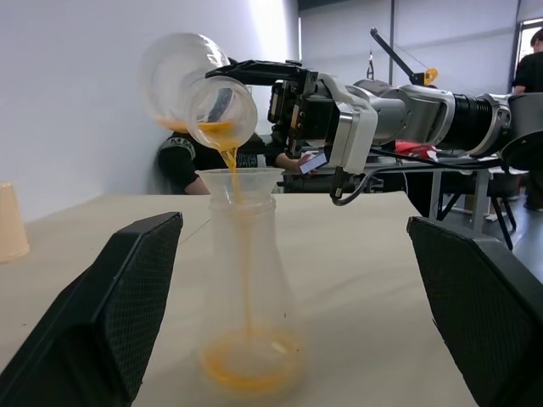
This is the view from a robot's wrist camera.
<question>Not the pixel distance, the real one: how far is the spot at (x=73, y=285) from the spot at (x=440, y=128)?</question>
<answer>329 mm</answer>
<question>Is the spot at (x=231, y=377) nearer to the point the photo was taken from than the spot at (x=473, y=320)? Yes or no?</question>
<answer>no</answer>
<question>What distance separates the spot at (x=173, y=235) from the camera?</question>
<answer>93 mm</answer>
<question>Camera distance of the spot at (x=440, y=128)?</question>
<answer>312 mm</answer>
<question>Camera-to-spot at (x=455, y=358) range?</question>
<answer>77 mm</answer>
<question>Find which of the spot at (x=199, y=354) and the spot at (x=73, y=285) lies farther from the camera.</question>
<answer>the spot at (x=199, y=354)</answer>
